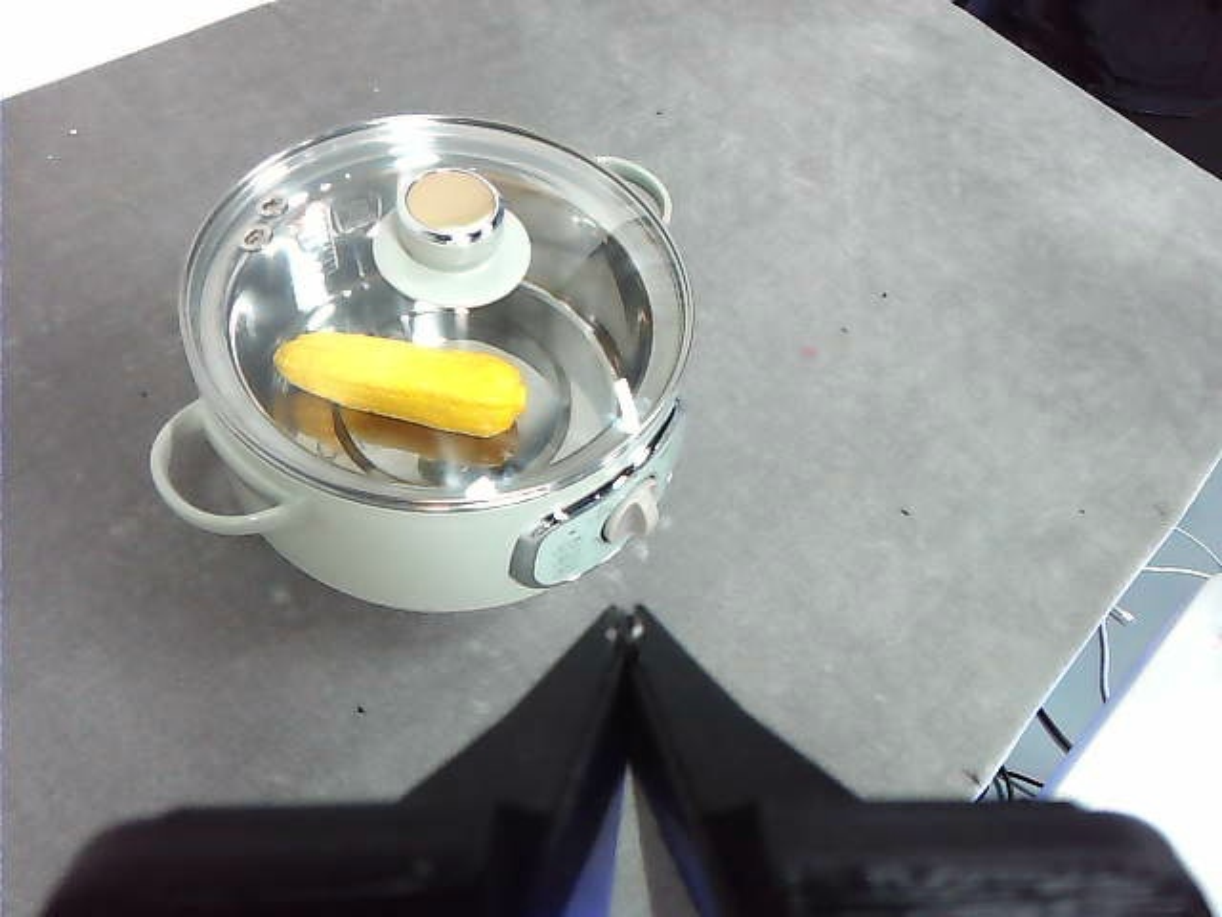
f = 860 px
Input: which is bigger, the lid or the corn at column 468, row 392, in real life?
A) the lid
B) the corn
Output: A)
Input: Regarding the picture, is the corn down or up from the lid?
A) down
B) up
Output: A)
